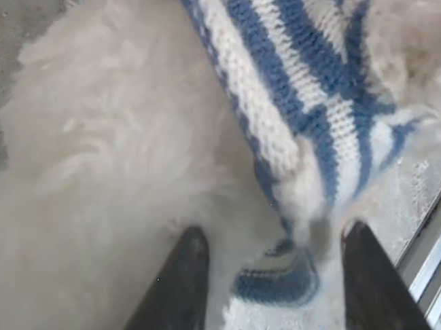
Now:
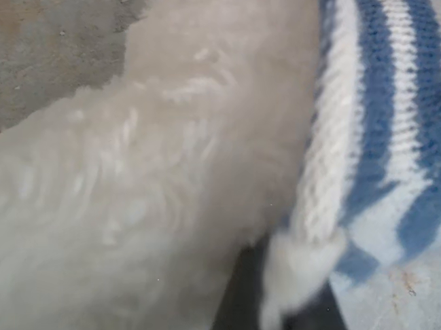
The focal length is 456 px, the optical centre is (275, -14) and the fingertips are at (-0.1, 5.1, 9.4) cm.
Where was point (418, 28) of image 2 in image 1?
out of view
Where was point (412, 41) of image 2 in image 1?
[273, 1]
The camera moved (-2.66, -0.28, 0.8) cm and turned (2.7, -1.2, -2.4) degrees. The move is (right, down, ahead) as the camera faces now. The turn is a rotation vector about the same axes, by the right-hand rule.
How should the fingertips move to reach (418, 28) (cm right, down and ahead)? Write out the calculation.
In image 1: out of view, so can't triangulate
Depth ≈ 9.8 cm
Right of the camera = (x − centre x) × depth / focal length = (418 − 275) × 9.8 / 456 = 3.1 cm
Down from the camera = (y − centre y) × depth / focal length = (28 − (-14)) × 9.8 / 456 = 0.9 cm
From the fingertips = (right, down, depth) − fingertips = (3.1, 0.9, 9.8) − (-0.1, 5.1, 9.4) = (3.2, -4.2, 0.4) cm
Between the fingers? no
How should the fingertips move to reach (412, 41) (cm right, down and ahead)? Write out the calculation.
In image 1: (273, 1)
Lens distortion: small
Without the rotation = (273, 1) rotated by (-2.7, 1.2, 2.4) degrees = (281, 23)
Disparity in x = 281 − 412 = -131 px
Pixels from centre = 281 − 275 = 6 px
Depth = (focal length × move right − pixels from centre × move ahead) / disparity = (456 × (-2.66) − 6 × 0.8) / (-131) = (-1212.96 − 4.8) / (-131) = -1217.76 / (-131) = 9.3 cm
Right of the camera = (x − centre x) × depth / focal length = (412 − 275) × 9.3 / 456 = 2.8 cm
Down from the camera = (y − centre y) × depth / focal length = (41 − (-14)) × 9.3 / 456 = 1.1 cm
From the fingertips = (right, down, depth) − fingertips = (2.8, 1.1, 9.3) − (-0.1, 5.1, 9.4) = (2.9, -4.0, -0.1) cm
Between the fingers? no
